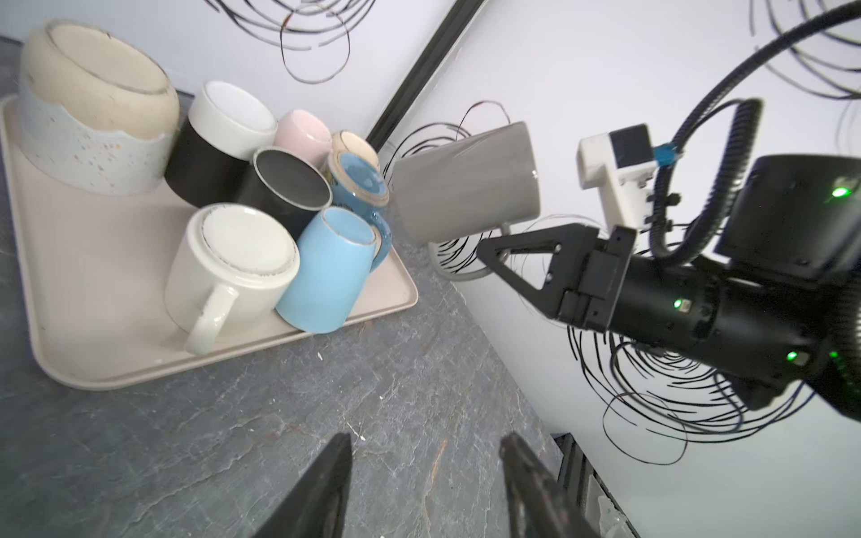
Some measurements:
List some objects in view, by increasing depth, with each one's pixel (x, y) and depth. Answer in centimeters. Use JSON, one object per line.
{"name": "white mug", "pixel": [232, 264], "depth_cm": 22.1}
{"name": "speckled ceramic bowl", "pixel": [97, 114], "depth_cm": 22.3}
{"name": "beige tray", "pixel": [94, 268], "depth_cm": 23.3}
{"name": "light blue mug", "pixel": [336, 249], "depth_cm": 27.5}
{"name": "black mug", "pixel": [276, 182], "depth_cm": 28.1}
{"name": "black and white mug", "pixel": [225, 124], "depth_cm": 28.2}
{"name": "light blue mug", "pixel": [356, 186], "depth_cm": 33.7}
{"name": "pink cup", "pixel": [303, 135], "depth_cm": 35.3}

